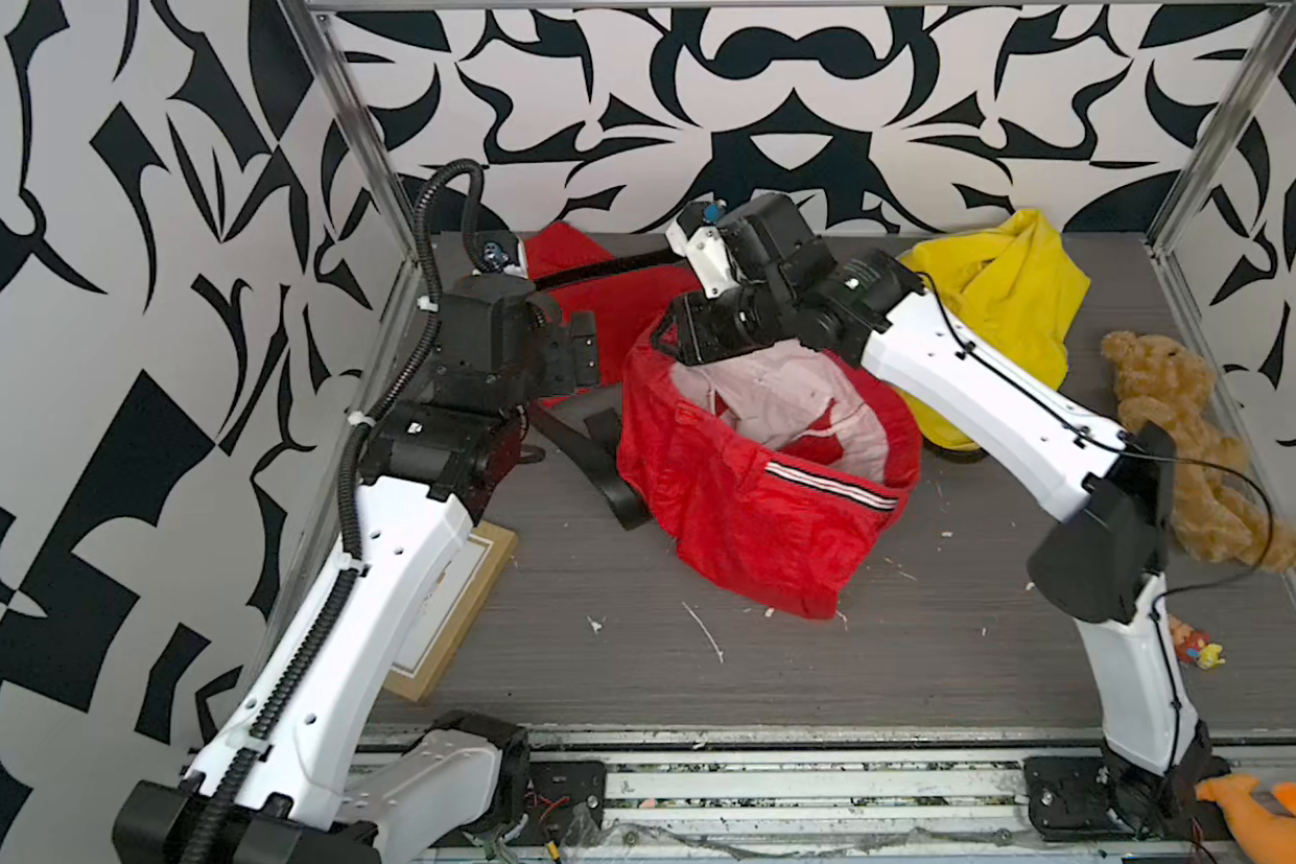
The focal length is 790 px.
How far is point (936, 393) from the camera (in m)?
0.563
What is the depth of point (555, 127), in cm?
112.5
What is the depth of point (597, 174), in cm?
117.5
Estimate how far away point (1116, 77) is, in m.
1.060
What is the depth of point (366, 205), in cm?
114.9
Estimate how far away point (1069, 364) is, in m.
1.049
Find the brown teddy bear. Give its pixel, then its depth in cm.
(1159, 381), 97.3 cm
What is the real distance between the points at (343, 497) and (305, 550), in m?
0.596
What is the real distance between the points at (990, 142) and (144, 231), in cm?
100.7
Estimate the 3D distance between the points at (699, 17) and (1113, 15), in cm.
51.9
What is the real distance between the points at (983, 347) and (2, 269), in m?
0.730
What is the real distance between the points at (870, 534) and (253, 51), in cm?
84.1
